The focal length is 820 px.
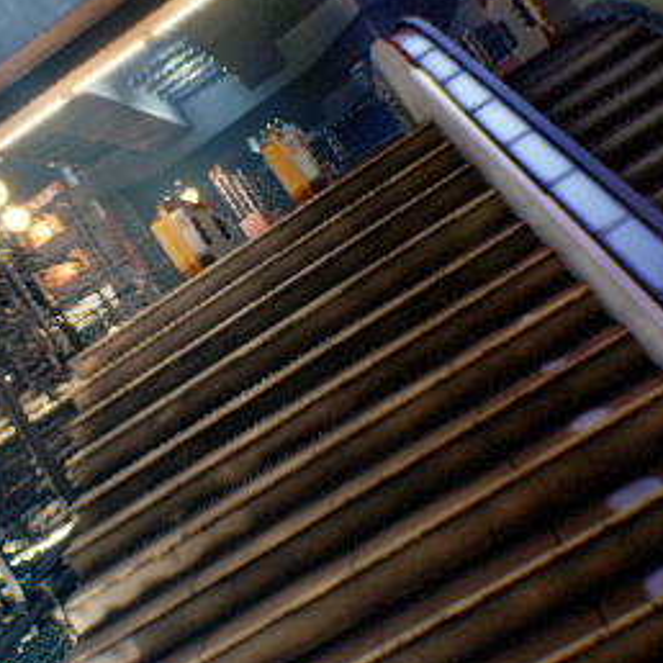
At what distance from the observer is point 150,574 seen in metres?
5.58

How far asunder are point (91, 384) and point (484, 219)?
3.69 metres

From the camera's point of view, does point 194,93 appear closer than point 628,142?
No

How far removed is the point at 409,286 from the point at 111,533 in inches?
109

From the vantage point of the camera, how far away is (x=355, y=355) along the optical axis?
598cm

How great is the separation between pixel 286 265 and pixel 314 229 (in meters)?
0.39

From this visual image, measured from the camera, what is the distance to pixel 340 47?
128ft

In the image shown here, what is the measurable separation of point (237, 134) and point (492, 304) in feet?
119

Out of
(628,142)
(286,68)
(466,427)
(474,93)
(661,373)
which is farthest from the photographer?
(286,68)

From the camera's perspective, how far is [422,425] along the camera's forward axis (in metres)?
5.30

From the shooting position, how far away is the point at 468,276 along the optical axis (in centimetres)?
583

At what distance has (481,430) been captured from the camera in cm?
491

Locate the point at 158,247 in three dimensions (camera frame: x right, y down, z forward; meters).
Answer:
(-8.78, -4.33, 40.34)

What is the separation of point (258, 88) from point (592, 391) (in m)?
35.8

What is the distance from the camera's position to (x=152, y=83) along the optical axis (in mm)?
33160

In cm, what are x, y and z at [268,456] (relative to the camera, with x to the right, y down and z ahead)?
(-45, 82, 577)

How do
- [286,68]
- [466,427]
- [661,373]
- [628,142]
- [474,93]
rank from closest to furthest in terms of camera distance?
[661,373] → [466,427] → [474,93] → [628,142] → [286,68]

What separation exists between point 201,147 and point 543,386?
1443 inches

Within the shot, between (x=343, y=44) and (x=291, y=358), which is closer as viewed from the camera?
(x=291, y=358)

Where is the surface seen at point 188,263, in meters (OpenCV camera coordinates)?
(-1.88, -0.93, 10.56)

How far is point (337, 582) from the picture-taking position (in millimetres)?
4709

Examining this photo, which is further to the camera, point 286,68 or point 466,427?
point 286,68

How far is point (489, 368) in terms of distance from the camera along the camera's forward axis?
5.22 meters
